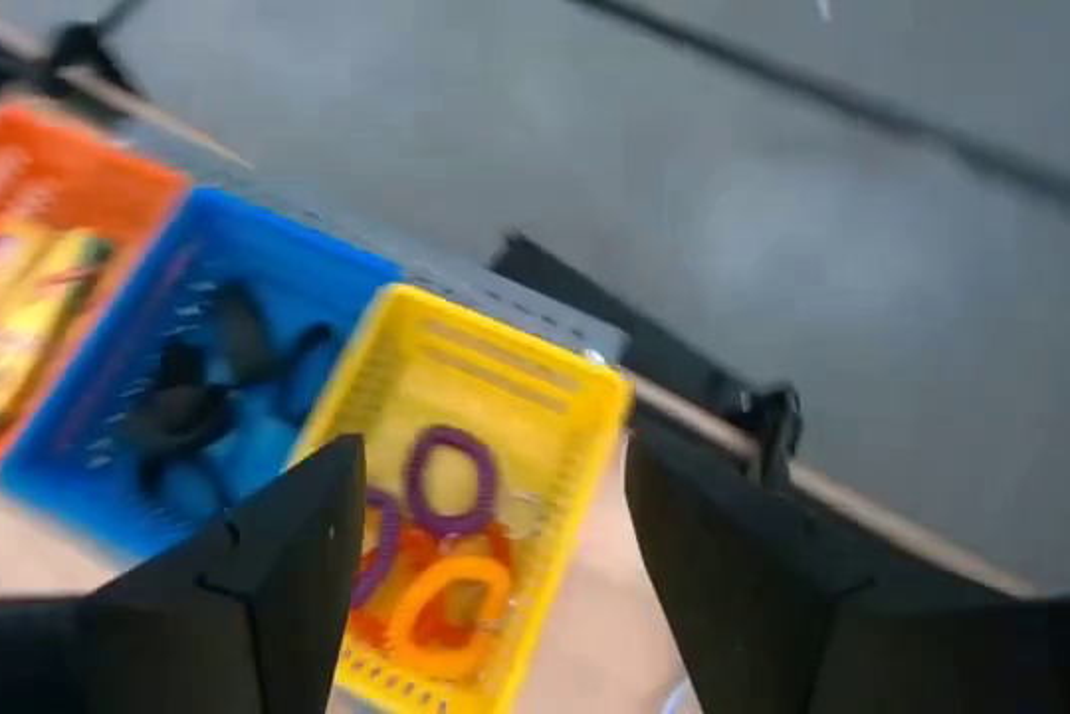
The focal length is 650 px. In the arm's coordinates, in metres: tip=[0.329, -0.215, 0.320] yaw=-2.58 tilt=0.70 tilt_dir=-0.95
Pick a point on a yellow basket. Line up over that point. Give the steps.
Yellow basket: at (476, 494)
Going straight down, the gripper lands at: (489, 538)
Gap right in the image: about -0.006 m
Gap up in the image: about 0.020 m
Image right, in the arm's axes = (cos(yaw), sin(yaw)) = (cos(-2.58), sin(-2.58)) = (-0.846, -0.533)
Image up, in the arm's axes = (-sin(yaw), cos(yaw)) = (0.533, -0.846)
Move = gap right * image right + gap up * image up = -0.006 * (-0.846, -0.533) + 0.020 * (0.533, -0.846) = (0.016, -0.014) m
Goal = tip + move = (0.329, -0.215) + (0.016, -0.014) = (0.345, -0.229) m
Length of the move = sqrt(0.016^2 + (-0.014)^2) = 0.021 m
Lined up to begin with (within 0.02 m)? 0.021 >= 0.02, so no
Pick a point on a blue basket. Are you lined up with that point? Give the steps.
Blue basket: at (218, 387)
Going straight down, the gripper lands at: (489, 538)
Gap right in the image: about -0.133 m
Gap up in the image: about 0.072 m
Image right, in the arm's axes = (cos(yaw), sin(yaw)) = (cos(-2.58), sin(-2.58)) = (-0.846, -0.533)
Image up, in the arm's axes = (-sin(yaw), cos(yaw)) = (0.533, -0.846)
Move = gap right * image right + gap up * image up = -0.133 * (-0.846, -0.533) + 0.072 * (0.533, -0.846) = (0.151, 0.010) m
Goal = tip + move = (0.329, -0.215) + (0.151, 0.010) = (0.480, -0.205) m
Length of the move = sqrt(0.151^2 + 0.010^2) = 0.151 m
Lined up (within 0.02 m)? 0.151 >= 0.02, so no
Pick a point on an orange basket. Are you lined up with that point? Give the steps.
Orange basket: at (0, 258)
Going straight down, the gripper lands at: (489, 538)
Gap right in the image: about -0.245 m
Gap up in the image: about 0.134 m
Image right, in the arm's axes = (cos(yaw), sin(yaw)) = (cos(-2.58), sin(-2.58)) = (-0.846, -0.533)
Image up, in the arm's axes = (-sin(yaw), cos(yaw)) = (0.533, -0.846)
Move = gap right * image right + gap up * image up = -0.245 * (-0.846, -0.533) + 0.134 * (0.533, -0.846) = (0.279, 0.017) m
Goal = tip + move = (0.329, -0.215) + (0.279, 0.017) = (0.608, -0.198) m
Length of the move = sqrt(0.279^2 + 0.017^2) = 0.280 m
Lined up (within 0.02 m)? 0.280 >= 0.02, so no
